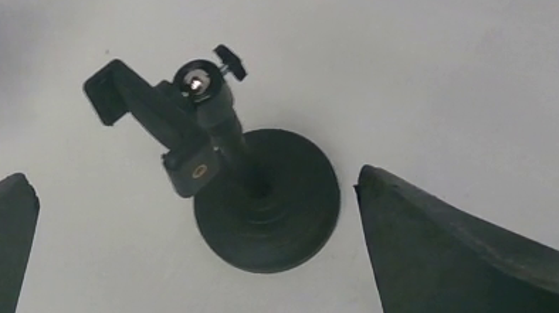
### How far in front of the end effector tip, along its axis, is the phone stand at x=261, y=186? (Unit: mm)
~134 millimeters

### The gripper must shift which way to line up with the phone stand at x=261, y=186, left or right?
Right

